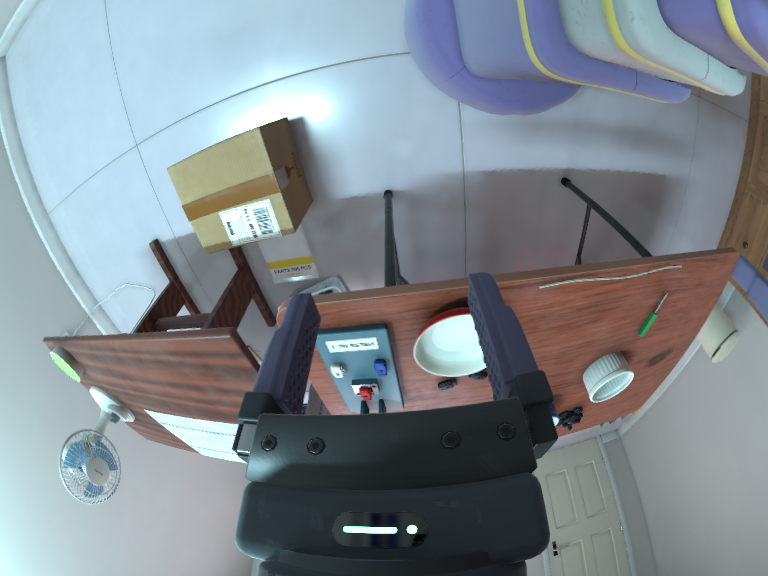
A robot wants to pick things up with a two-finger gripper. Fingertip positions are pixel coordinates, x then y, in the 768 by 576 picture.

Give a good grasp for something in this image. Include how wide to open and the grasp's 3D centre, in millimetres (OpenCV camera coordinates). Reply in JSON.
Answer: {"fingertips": [[366, 365], [395, 365]], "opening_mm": 36, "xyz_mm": [-4, 97, 359]}

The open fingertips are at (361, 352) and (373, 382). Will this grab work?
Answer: No

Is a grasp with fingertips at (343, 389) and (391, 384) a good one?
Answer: Yes

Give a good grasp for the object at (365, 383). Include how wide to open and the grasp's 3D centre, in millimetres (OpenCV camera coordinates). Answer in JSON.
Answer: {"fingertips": [[346, 388], [386, 385]], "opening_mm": 56, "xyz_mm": [-24, 136, 387]}

